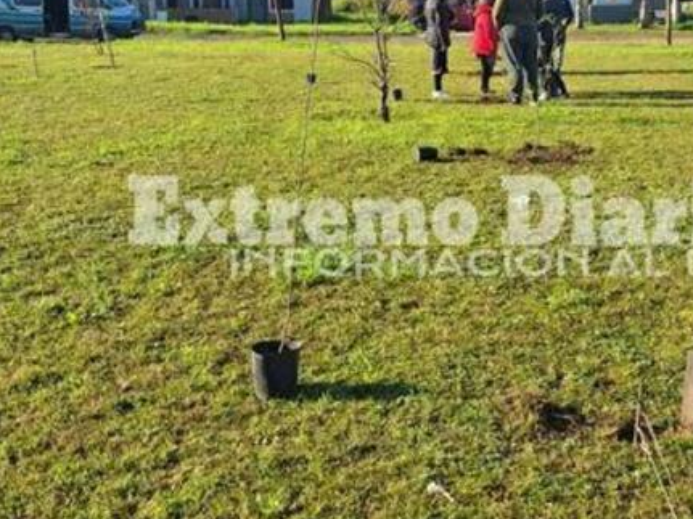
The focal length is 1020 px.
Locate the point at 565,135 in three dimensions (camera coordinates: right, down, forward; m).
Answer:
(2.20, -1.25, 10.13)

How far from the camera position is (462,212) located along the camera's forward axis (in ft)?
22.9

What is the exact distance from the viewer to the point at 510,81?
1305 centimetres

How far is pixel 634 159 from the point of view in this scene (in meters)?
8.74

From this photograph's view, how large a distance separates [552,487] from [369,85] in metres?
12.7

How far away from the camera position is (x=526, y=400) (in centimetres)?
385

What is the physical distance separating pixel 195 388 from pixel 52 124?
8389 millimetres

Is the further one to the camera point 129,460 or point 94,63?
point 94,63

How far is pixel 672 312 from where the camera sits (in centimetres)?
487

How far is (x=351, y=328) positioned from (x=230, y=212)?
261 cm

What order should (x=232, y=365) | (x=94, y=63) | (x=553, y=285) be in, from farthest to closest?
(x=94, y=63) → (x=553, y=285) → (x=232, y=365)

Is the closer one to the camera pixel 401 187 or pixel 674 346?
pixel 674 346

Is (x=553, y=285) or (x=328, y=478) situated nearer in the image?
(x=328, y=478)

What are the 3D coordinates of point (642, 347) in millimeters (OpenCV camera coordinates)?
(1298, 391, 4414)

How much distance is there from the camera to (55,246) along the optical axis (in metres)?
6.38

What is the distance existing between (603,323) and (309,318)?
4.59 ft

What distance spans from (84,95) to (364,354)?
1152 cm

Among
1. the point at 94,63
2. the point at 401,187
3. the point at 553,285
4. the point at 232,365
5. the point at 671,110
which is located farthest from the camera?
the point at 94,63

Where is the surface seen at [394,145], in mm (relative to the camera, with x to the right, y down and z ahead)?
(460, -1088, 9739)

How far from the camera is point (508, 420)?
3.72 meters

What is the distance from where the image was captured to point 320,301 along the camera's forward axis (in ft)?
17.1

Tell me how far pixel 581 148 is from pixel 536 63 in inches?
134

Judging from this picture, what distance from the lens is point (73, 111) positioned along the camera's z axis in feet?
42.8
